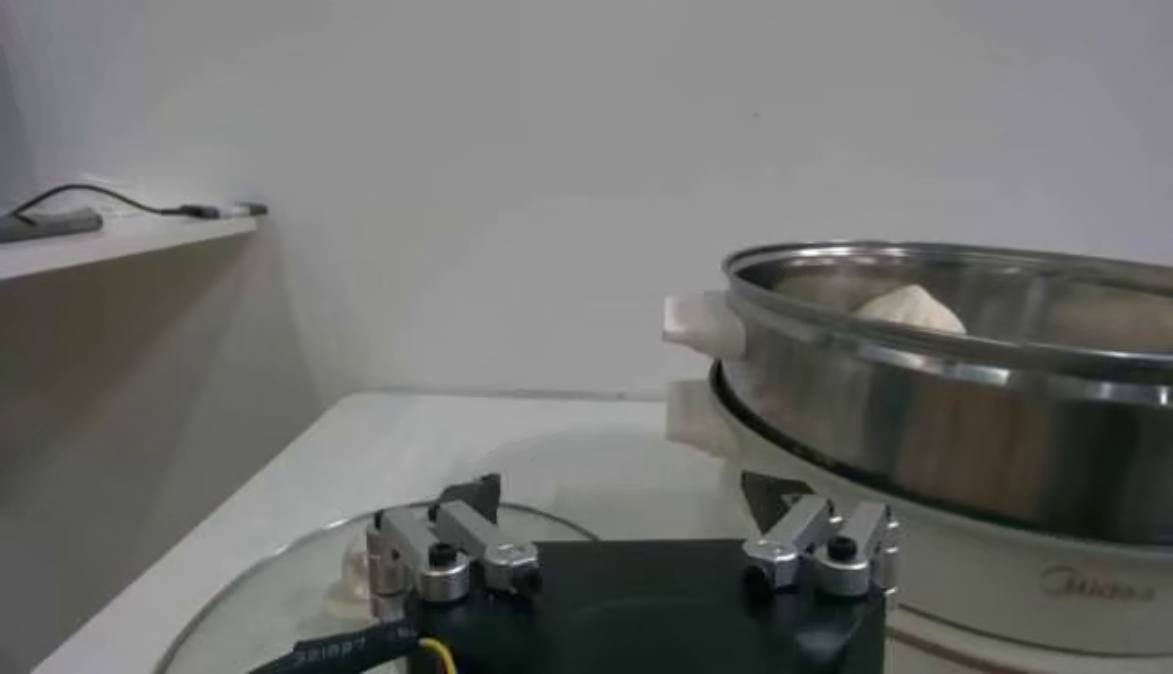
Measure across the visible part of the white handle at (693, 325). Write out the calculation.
Actual span ≈ 4.3 cm
Opposite edges: (664, 325), (743, 325)
Span in the image = 743 - 664 = 79 px
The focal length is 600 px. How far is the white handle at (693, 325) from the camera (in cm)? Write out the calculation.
Distance = focal length * actual span / span in the image = 600 * 4.3 / 79 = 32.7 cm
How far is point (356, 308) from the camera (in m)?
0.71
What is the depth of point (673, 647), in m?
0.13
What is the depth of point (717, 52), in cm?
61.3
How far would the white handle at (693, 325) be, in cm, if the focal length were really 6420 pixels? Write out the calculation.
Distance = focal length * actual span / span in the image = 6420 * 4.3 / 79 = 349.4 cm
